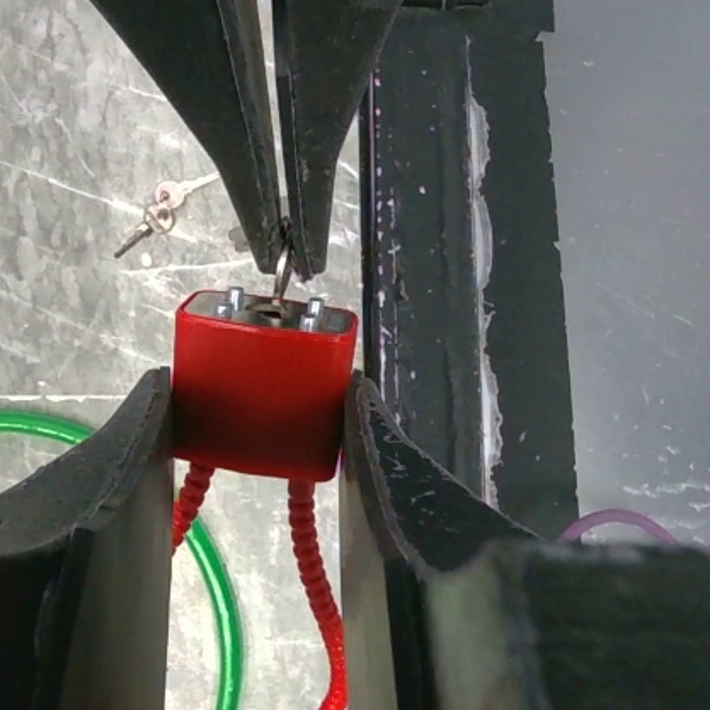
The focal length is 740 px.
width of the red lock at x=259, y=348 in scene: 1.3 inches
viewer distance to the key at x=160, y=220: 18.1 inches
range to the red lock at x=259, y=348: 5.1 inches
